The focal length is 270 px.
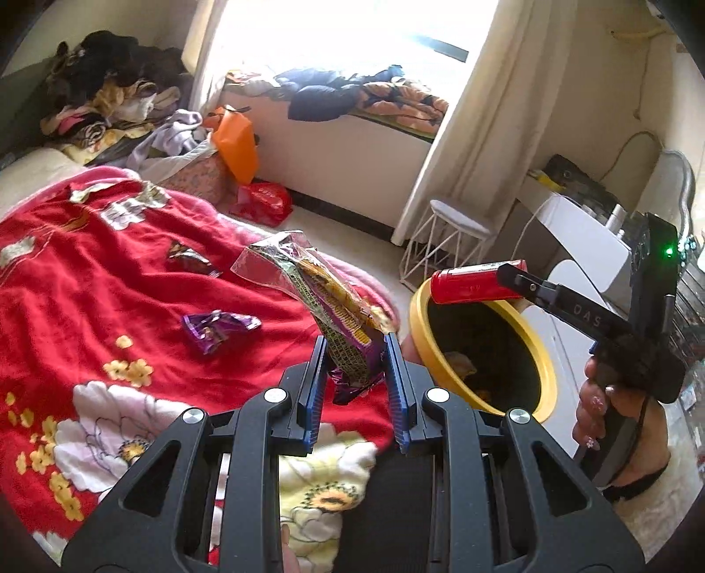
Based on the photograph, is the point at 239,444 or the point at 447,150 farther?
the point at 447,150

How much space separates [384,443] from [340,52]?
190.9cm

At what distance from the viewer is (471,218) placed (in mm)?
1077

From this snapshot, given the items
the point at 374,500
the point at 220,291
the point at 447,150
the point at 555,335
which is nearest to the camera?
the point at 374,500

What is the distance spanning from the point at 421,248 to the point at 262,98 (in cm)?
129.1

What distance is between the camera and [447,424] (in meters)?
0.068

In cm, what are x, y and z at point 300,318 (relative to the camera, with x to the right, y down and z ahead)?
(-5.8, 4.2, 29.8)

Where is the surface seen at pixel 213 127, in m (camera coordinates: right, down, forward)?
(-0.766, -0.846, 1.181)

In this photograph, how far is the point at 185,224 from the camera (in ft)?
1.089

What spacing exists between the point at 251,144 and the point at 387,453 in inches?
60.69

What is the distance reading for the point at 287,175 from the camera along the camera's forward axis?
1547 millimetres

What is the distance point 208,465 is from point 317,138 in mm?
1584

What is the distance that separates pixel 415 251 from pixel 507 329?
3.182 feet

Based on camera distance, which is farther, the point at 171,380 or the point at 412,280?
the point at 412,280

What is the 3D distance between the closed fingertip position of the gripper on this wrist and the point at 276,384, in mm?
122

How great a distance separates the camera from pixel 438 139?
102.6cm

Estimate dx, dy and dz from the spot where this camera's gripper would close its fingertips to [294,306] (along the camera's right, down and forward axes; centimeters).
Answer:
(-6.6, -0.5, 18.0)

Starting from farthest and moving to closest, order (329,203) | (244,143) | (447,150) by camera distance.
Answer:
1. (329,203)
2. (244,143)
3. (447,150)

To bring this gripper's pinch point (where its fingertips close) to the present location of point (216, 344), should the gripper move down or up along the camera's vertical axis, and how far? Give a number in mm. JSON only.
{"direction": "down", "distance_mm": 26}

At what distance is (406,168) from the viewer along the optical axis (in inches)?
53.20

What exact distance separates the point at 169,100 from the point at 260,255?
71.78 inches

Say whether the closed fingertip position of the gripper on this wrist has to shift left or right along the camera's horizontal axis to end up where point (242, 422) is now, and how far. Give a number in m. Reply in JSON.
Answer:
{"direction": "left", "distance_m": 0.032}

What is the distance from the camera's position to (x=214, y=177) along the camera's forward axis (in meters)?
1.229

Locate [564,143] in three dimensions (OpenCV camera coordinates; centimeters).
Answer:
(112.8, -73.1, 97.0)

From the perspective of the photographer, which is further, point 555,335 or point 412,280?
point 412,280

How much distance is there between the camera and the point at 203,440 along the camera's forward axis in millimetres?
61

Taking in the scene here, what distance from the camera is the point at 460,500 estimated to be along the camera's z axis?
42mm
